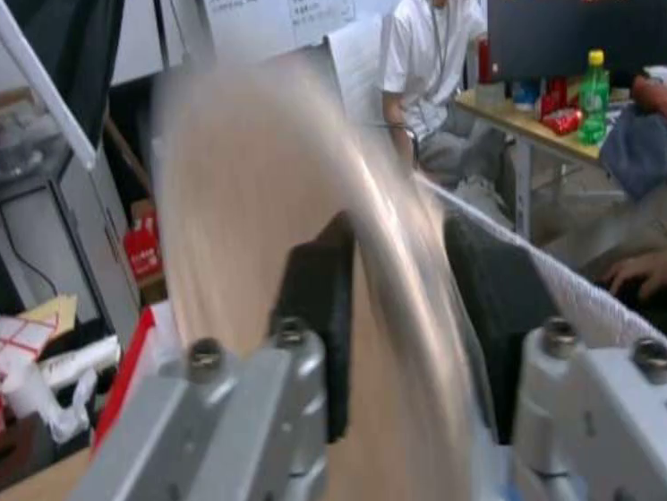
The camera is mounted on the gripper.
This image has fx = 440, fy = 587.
Operator: Check whether the distance from the camera to point (151, 69) exceeds 5 m.
A) Yes
B) No
Robot: B)
Operator: Do you think point (90, 213) or point (52, 389) is closer to the camera?
A) point (90, 213)
B) point (52, 389)
Robot: B)
Operator: Quick one: point (183, 21) nearer the lens than point (422, 136)?
A) No
B) Yes
Robot: A)
Operator: Depth to point (77, 44), please.
A) 2.76 m
B) 0.94 m
C) 1.61 m
Robot: B)
Operator: How much distance separates the camera from point (83, 254)?
A) 6.81 m
B) 1.58 m
C) 3.28 m
Robot: B)
